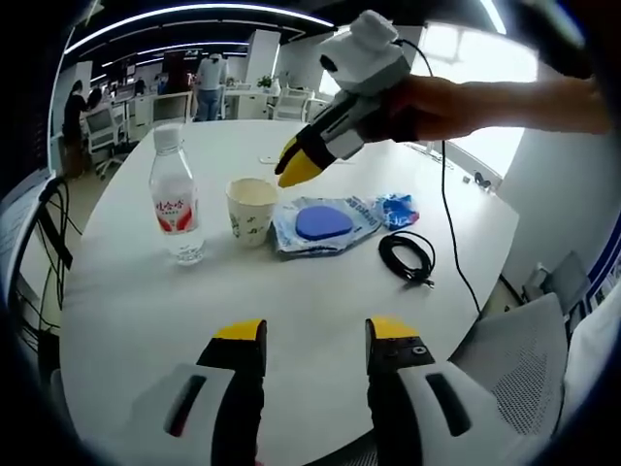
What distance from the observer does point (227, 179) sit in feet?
1.37

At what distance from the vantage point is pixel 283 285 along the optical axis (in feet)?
0.82

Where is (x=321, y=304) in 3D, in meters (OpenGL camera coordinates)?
(0.006, -0.090, -0.241)

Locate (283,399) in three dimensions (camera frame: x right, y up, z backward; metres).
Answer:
(-0.032, -0.160, -0.145)

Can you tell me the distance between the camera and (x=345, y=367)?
184 millimetres

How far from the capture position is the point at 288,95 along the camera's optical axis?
8.552ft

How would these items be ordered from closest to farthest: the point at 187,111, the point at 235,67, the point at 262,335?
the point at 262,335
the point at 187,111
the point at 235,67

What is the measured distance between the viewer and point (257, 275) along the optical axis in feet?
0.83

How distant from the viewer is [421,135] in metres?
0.18

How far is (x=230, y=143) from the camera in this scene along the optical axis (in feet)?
1.98

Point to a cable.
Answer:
(408, 256)

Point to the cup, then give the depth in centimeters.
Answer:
(251, 207), 23.4 centimeters

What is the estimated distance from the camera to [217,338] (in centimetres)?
7.7

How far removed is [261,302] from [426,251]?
325 millimetres

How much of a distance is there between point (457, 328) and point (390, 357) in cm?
26.8

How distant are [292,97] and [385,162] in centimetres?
263.4

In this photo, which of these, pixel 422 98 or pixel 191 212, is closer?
pixel 422 98

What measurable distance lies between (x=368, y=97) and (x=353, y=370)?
0.28m

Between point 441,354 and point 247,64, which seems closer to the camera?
point 441,354
